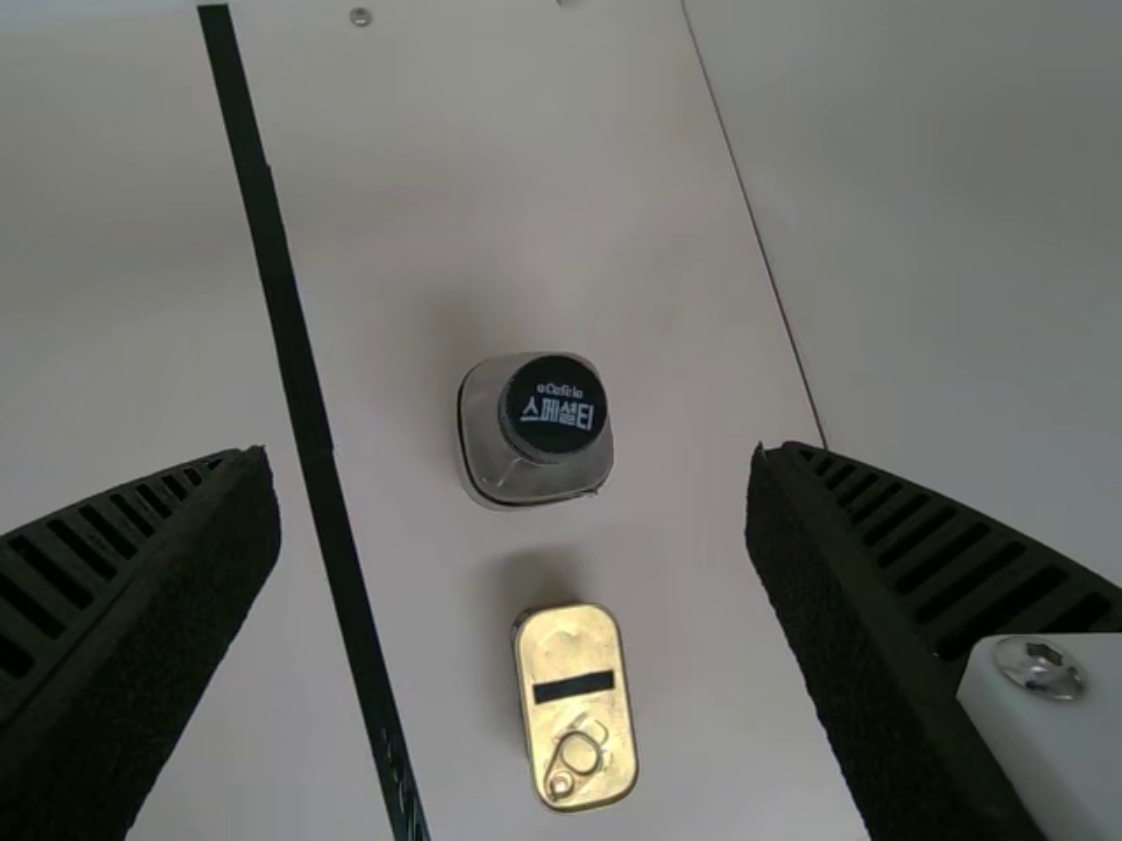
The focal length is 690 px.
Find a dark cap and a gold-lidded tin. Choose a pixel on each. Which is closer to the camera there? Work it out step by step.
Dark cap: at (554, 402), depth ≈ 25.5 cm
Gold-lidded tin: at (567, 647), depth ≈ 35.7 cm
Compare the depths: 25.5 < 35.7
Closer to the camera: dark cap
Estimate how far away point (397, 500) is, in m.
0.40
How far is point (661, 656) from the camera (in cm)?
41.2
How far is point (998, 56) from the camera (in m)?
0.29
